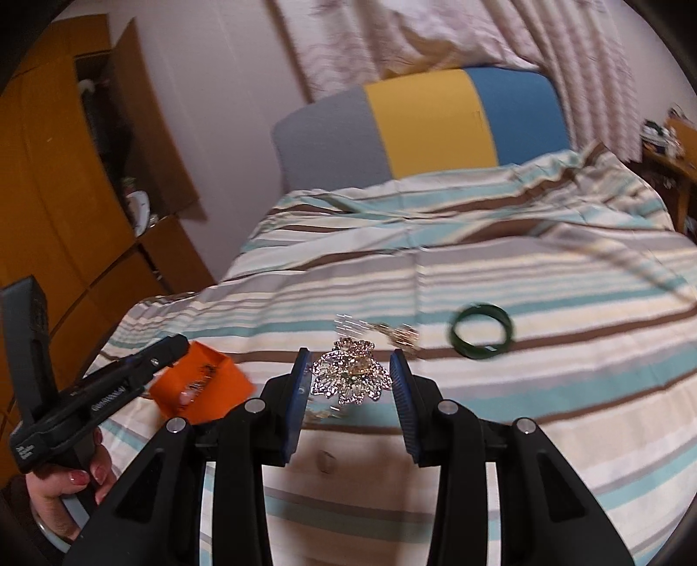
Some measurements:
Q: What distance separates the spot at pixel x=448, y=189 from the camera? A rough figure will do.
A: 792 millimetres
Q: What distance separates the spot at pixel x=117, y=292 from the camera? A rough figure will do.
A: 958 millimetres
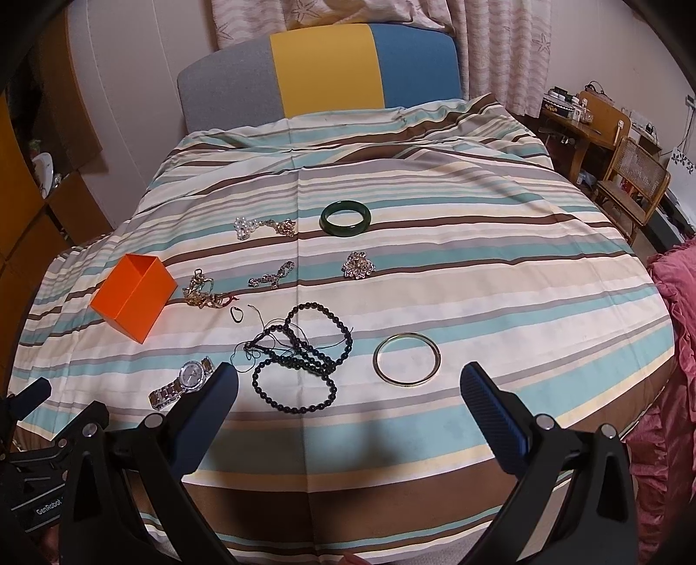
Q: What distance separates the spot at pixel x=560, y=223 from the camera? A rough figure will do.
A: 345 millimetres
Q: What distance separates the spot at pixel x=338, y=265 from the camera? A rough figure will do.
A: 326 millimetres
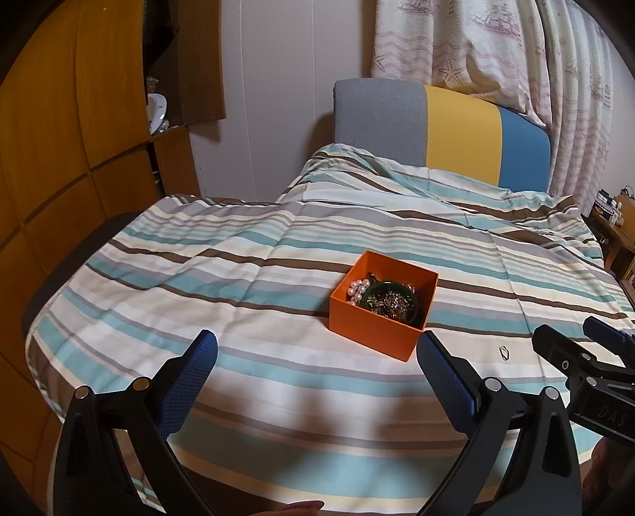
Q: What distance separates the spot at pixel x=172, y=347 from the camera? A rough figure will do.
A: 259 millimetres
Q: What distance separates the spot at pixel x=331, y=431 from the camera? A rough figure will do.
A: 188 millimetres
